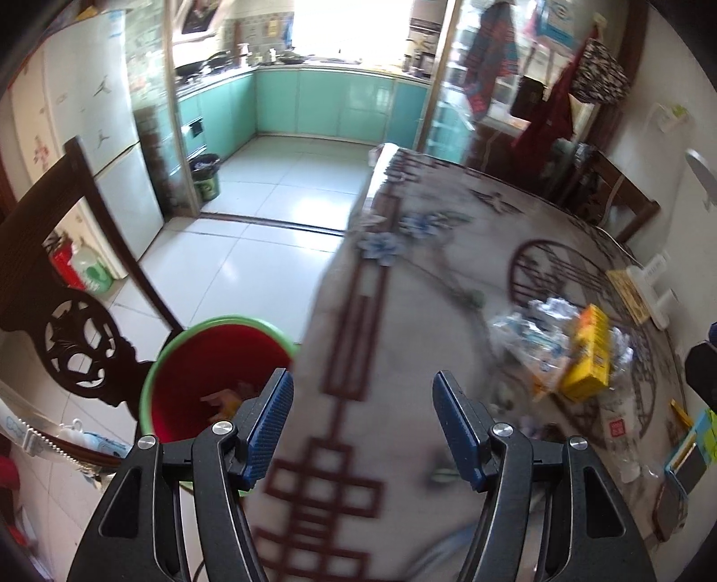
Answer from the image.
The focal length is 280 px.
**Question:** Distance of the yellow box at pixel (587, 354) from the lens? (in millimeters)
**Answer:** Around 251 millimetres.

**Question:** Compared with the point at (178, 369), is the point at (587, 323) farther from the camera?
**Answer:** no

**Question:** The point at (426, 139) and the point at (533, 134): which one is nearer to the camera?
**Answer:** The point at (533, 134).

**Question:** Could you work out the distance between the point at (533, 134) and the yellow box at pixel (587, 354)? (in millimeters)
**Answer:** That's roughly 946 millimetres.

